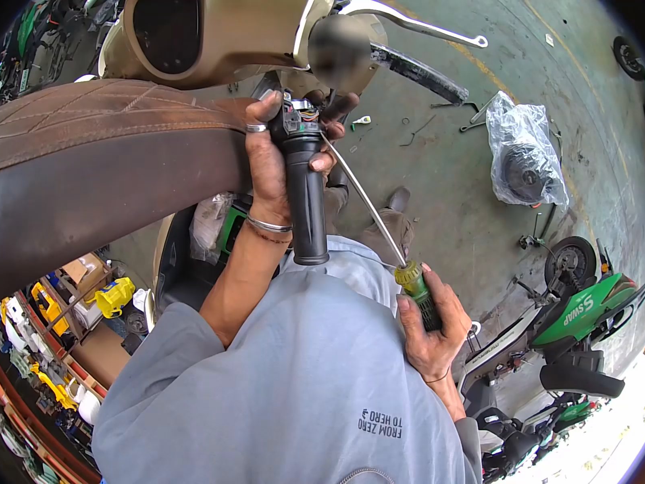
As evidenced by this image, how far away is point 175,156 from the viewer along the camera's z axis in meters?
0.139

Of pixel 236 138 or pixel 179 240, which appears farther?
pixel 179 240

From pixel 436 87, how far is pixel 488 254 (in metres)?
1.513

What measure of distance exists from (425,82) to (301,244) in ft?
0.645

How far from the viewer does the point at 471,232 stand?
126.1 cm

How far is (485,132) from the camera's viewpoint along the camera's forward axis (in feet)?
3.225

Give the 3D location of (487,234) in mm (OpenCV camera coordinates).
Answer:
(1007, -55, 1263)

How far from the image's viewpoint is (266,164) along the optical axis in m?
0.209

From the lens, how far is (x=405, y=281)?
234mm

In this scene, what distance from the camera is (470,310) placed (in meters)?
1.522

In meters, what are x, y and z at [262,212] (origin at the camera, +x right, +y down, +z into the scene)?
(-0.060, -0.030, 0.242)

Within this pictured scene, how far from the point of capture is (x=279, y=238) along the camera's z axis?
0.262m

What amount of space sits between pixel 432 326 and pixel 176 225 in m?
0.771

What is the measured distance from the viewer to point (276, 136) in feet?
0.666

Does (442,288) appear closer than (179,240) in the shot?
Yes

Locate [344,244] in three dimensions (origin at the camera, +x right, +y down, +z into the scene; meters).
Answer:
(0.044, 0.005, 0.485)

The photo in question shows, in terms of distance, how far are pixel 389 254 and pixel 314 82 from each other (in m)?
0.541

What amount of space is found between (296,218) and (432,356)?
20.5 centimetres

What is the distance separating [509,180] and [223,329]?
1414mm

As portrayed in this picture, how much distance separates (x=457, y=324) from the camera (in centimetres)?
22.0
